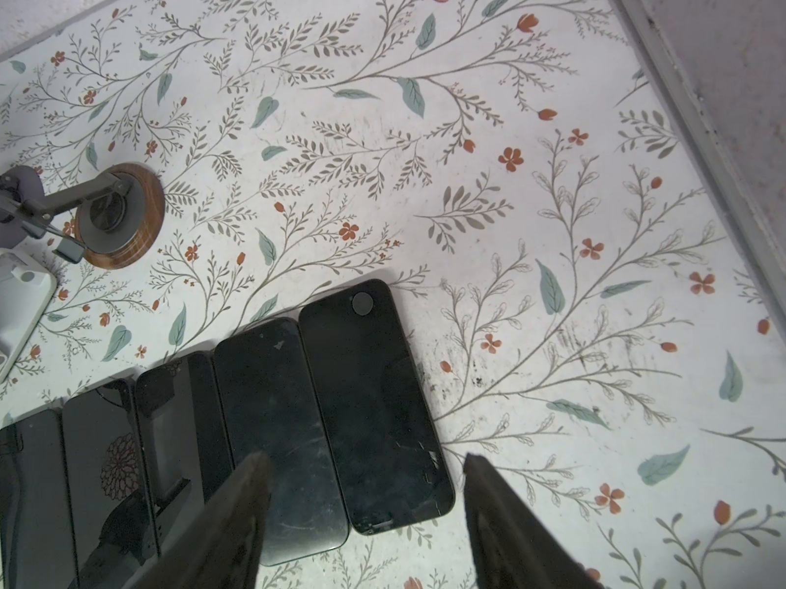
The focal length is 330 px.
As seen in the photo, from the wooden disc at pixel [112, 260] the gripper is off to the right.
direction to move the phone at pixel [374, 410] to reach the wooden disc at pixel [112, 260], left or right: left
In image terms, the vertical direction the phone at pixel [374, 410] must move to reach the wooden disc at pixel [112, 260] is up.
